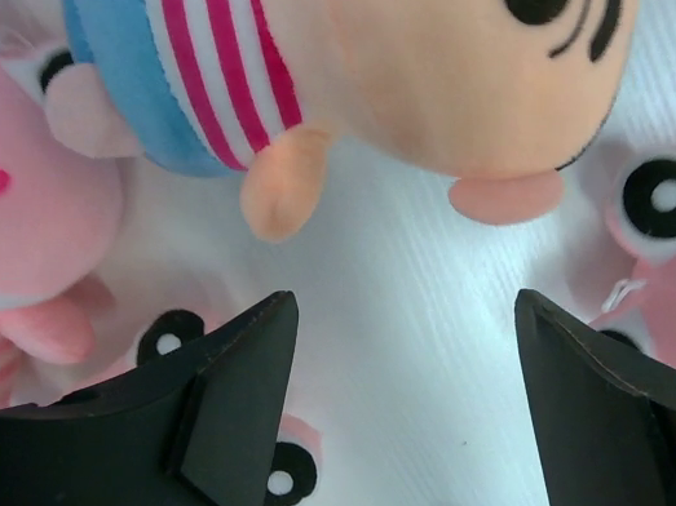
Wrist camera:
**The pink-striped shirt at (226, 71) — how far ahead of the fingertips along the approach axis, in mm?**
Close to 26 millimetres.

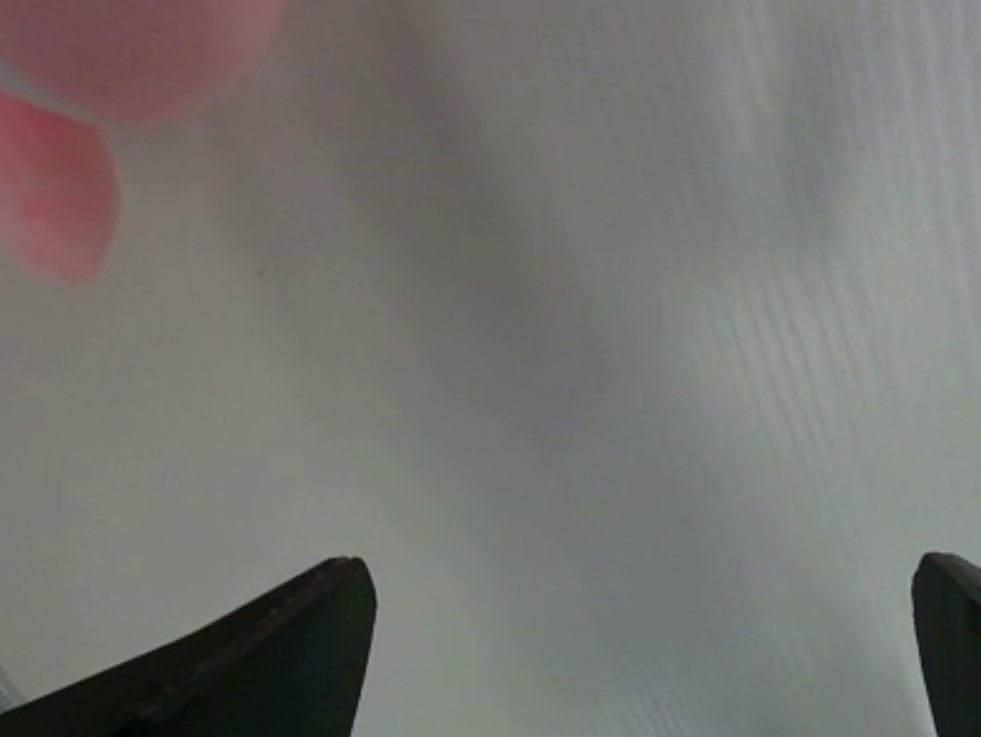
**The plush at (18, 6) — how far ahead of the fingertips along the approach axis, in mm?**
Close to 54 millimetres.

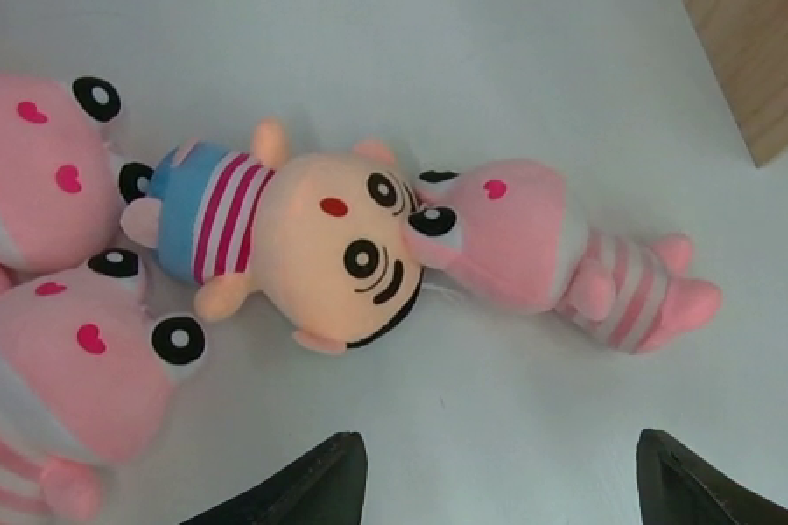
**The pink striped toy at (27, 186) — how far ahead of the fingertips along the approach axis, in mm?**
Close to 234 millimetres.

